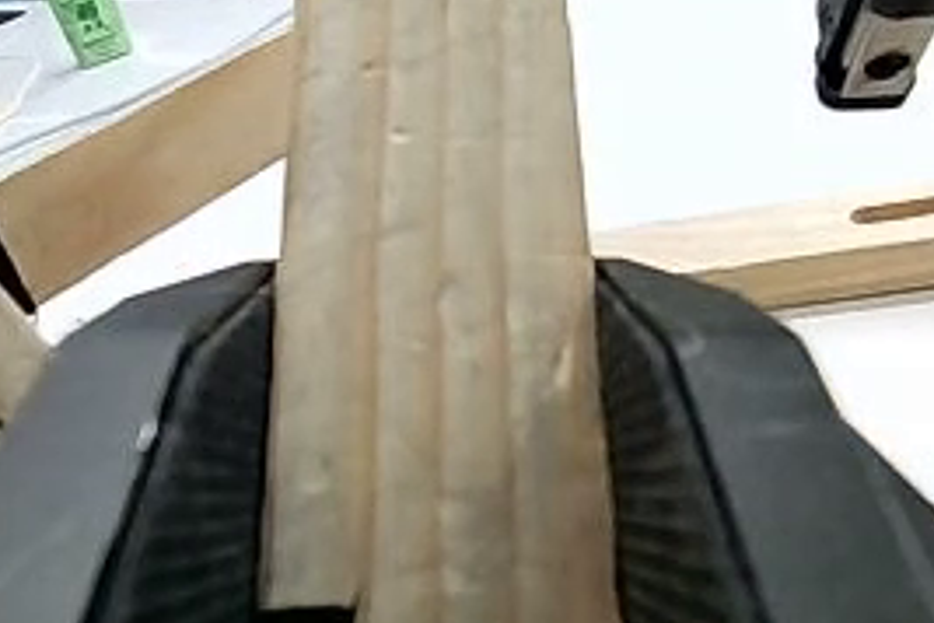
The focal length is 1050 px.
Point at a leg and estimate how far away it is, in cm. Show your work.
Location: (418, 180)
Edge pixels: (277, 305), (594, 282)
Size in pixels = √((594 - 277)² + (305 - 282)²) = 318 px
True size ≈ 2.6 cm
Distance = focal length × true size / size in pixels = 1050 × 2.6 / 318 = 8.6 cm
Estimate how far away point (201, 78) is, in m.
0.213
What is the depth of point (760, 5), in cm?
59.0
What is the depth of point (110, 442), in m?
0.064
